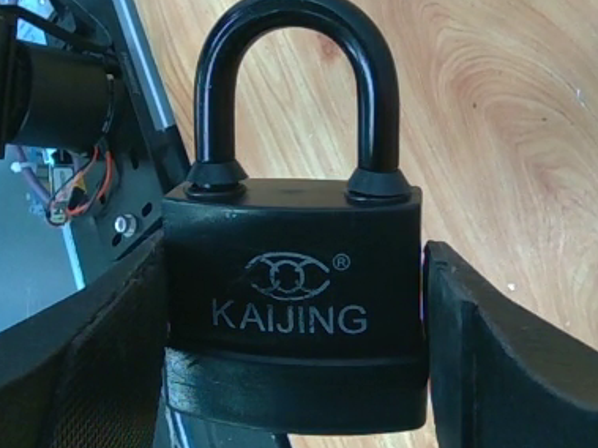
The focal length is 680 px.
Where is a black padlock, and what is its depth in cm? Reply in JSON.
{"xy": [292, 251], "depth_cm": 12.7}
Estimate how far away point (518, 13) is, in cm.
26.5
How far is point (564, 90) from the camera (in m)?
0.250
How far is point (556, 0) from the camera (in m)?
0.255
